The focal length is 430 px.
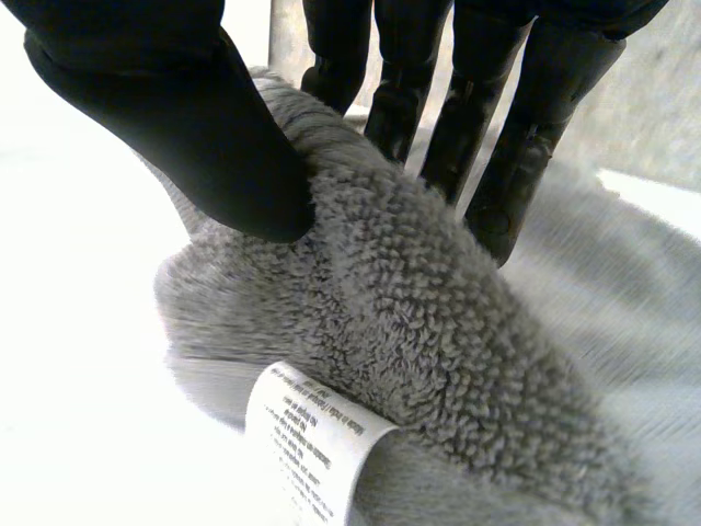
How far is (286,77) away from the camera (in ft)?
2.909

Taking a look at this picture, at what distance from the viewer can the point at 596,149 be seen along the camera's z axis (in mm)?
600

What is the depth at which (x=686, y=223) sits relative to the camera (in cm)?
45.6

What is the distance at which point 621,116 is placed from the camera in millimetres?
572

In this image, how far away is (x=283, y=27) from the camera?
2.798 ft

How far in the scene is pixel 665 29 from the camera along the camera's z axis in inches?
20.42

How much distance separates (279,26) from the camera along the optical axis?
85.5 cm

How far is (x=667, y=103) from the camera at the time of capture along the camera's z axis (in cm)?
53.9
